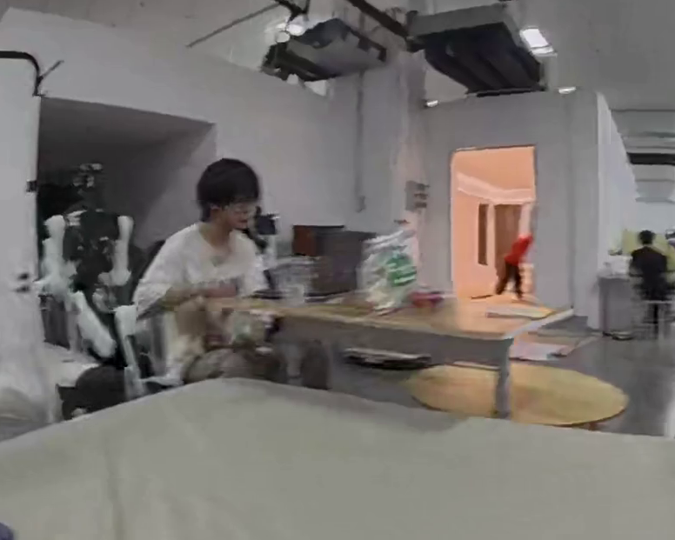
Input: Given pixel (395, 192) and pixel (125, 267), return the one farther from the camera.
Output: pixel (395, 192)
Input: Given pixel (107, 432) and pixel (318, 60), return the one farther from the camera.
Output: pixel (318, 60)
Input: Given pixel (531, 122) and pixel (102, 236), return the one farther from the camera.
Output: pixel (531, 122)
